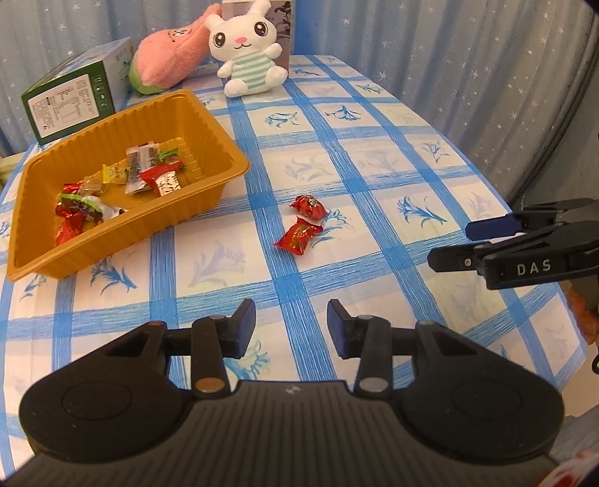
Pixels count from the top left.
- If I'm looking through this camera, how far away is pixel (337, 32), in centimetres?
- ~63.0 centimetres
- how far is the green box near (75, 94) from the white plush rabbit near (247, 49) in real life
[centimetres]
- ~33.1 centimetres
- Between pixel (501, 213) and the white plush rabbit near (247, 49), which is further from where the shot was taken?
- the white plush rabbit near (247, 49)
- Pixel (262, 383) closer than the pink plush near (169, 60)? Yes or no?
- yes
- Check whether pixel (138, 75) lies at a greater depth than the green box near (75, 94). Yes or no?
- yes
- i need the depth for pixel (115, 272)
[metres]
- ~0.242 metres
